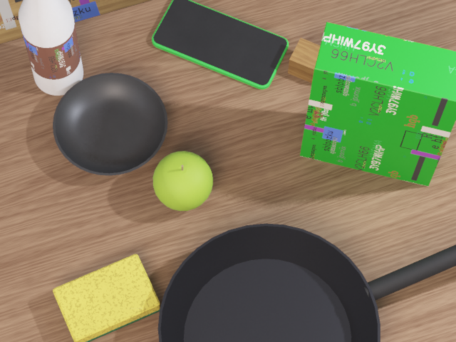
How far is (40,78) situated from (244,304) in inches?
14.24

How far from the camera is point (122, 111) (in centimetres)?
148.2

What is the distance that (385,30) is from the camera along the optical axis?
5.048 ft

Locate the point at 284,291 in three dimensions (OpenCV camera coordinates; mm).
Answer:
(64, 135, 1392)

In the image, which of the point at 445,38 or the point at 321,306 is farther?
the point at 445,38

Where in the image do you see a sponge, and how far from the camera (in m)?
[107,299], 1.363 m

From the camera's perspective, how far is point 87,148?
1461 mm

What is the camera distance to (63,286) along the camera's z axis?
136.8 cm

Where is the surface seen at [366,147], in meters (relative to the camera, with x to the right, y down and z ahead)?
(0.157, -0.026, 1.402)

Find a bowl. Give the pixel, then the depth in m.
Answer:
[110,124], 1.474 m

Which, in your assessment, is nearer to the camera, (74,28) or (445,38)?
(74,28)

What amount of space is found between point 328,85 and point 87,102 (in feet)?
1.082

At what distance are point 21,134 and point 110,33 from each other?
0.562 ft

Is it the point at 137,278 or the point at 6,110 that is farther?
the point at 6,110

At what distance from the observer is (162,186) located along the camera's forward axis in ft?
4.563

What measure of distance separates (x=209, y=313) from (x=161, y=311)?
0.068m

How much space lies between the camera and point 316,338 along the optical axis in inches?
53.95

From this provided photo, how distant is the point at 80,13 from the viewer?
7.791 feet

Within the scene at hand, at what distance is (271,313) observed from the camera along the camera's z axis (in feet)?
4.532
